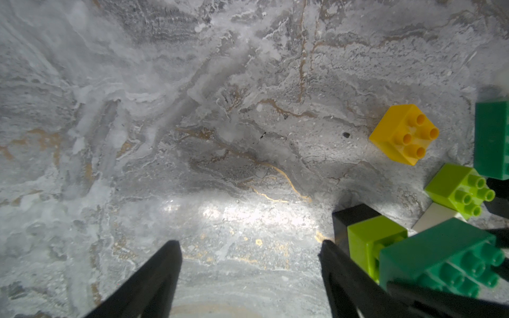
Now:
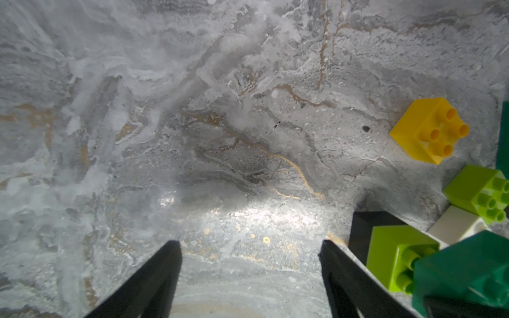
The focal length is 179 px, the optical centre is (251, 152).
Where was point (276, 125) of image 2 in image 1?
[262, 136]
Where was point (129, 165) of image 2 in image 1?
[129, 178]
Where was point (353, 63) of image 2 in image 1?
[330, 76]
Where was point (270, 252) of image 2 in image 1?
[262, 253]
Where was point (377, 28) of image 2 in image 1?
[351, 43]
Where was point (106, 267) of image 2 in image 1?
[111, 273]
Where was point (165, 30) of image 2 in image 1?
[158, 57]
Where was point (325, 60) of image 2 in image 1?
[304, 74]
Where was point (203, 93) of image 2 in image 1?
[194, 111]
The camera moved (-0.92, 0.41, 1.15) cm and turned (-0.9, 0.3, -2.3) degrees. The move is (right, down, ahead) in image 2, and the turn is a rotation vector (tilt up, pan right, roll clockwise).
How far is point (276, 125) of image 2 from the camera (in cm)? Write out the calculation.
Same point in image 1: (262, 136)
Lens distortion: small
Without the rotation = (262, 136) rotated by (0.9, -0.3, 2.3) degrees = (262, 134)
Parallax in x = 262 - 276 = -14 px
Pixels from centre = 262 - 251 = 11 px
Depth = (focal length · move right - pixels from centre · move ahead) / parallax = (179 · (-0.92) - 11 · 1.15) / (-14) = (-164.68 - 12.65) / (-14) = -177.33 / (-14) = 12.7 cm
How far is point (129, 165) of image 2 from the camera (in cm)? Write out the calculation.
Same point in image 1: (129, 178)
Lens distortion: small
Without the rotation = (129, 178) rotated by (0.9, -0.3, 2.3) degrees = (127, 170)
Parallax in y = 170 - 165 = 5 px, too small to triangulate
Depth by eye ≈ 11.4 cm
